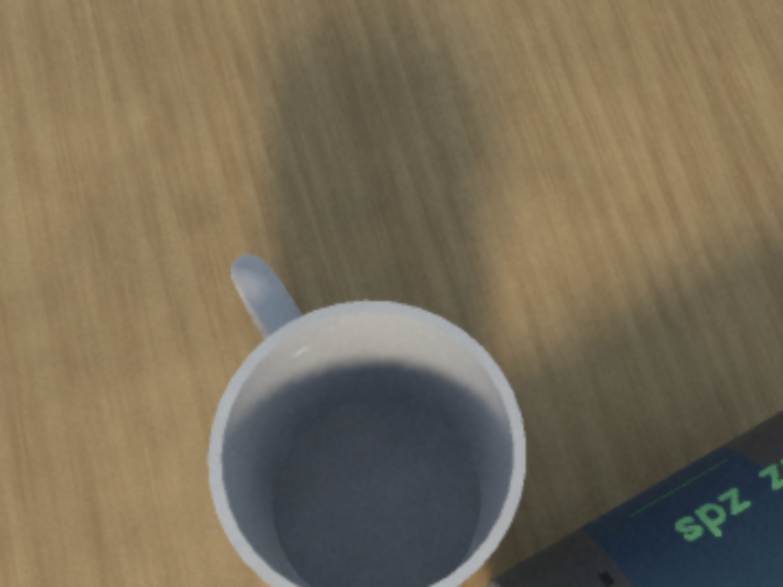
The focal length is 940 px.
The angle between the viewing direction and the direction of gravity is 19 degrees.
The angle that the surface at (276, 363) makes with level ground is 90 degrees.
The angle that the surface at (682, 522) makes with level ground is 40 degrees.
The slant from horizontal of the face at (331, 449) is 0 degrees.
